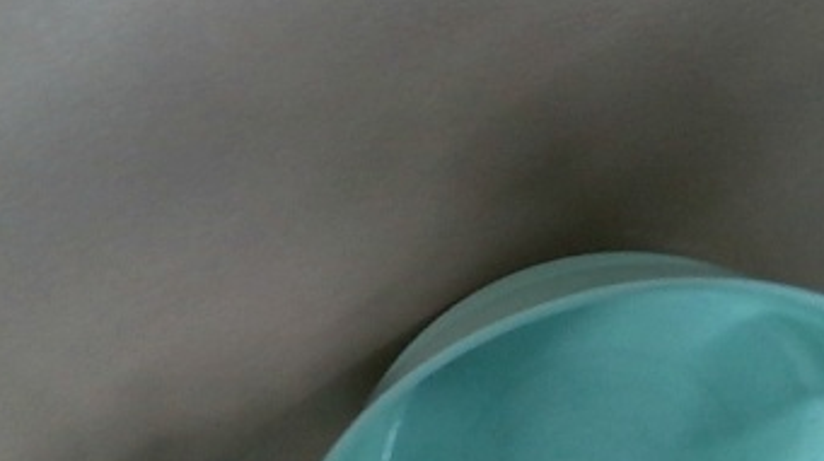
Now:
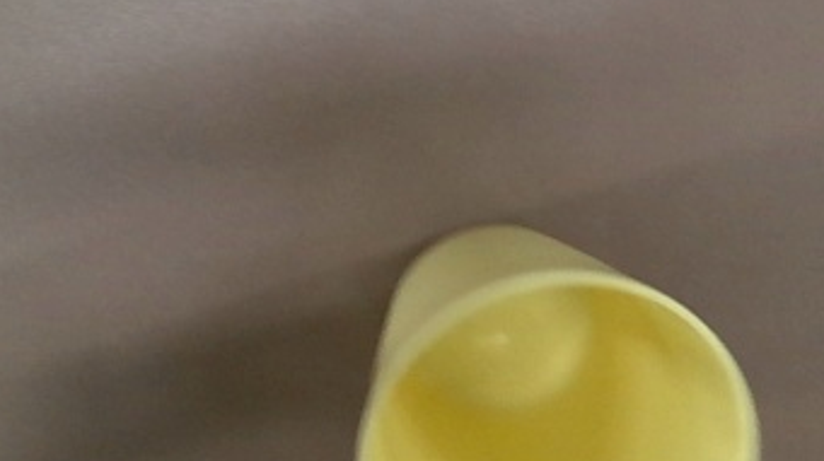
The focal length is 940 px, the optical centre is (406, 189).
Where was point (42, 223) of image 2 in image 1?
out of view
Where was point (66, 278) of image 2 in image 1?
out of view
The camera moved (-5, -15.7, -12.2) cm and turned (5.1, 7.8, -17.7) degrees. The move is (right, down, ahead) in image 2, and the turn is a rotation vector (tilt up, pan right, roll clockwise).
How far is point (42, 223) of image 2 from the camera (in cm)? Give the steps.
Match in image 1: out of view, so can't triangulate
Depth ~ 24.4 cm
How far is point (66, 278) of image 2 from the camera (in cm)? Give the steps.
Match in image 1: out of view, so can't triangulate
Depth ~ 24.7 cm
